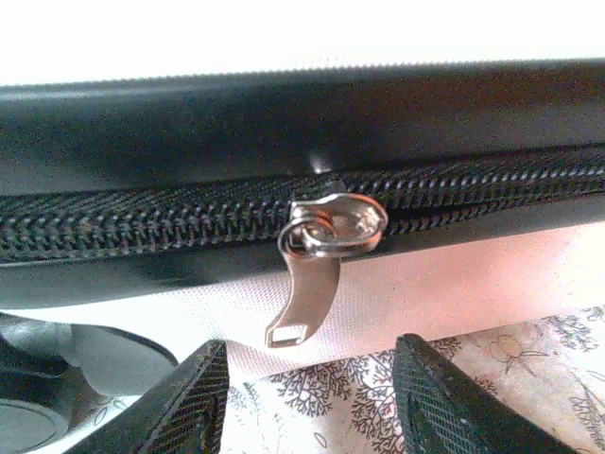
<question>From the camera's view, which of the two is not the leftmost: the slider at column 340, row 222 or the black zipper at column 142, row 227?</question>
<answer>the slider</answer>
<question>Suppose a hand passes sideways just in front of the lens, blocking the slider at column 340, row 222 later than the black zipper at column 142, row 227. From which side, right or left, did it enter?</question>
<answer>left</answer>
